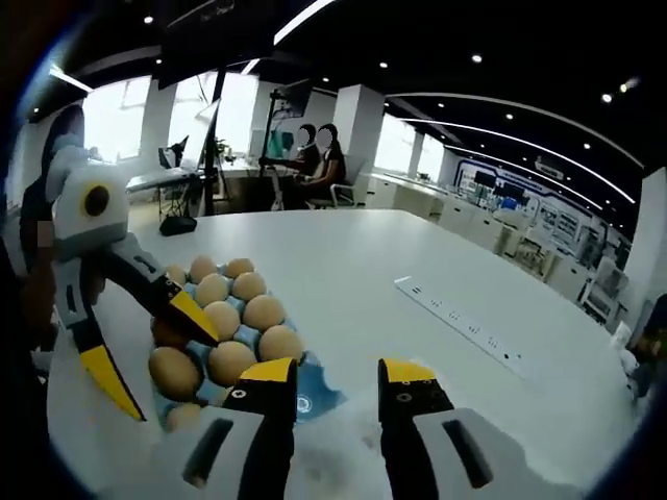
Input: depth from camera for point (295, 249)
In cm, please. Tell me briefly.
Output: The z-distance from the camera to point (295, 249) is 44 cm.
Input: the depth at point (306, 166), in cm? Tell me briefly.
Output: The distance from the camera to point (306, 166) is 220 cm.
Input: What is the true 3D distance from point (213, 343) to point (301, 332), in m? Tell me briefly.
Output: Going straight from point (213, 343) to point (301, 332) covers 0.12 m.
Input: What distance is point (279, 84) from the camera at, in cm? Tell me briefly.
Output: From the lens, point (279, 84) is about 342 cm away.
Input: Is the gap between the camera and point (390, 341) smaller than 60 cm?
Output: yep
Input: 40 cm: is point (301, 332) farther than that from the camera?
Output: nope
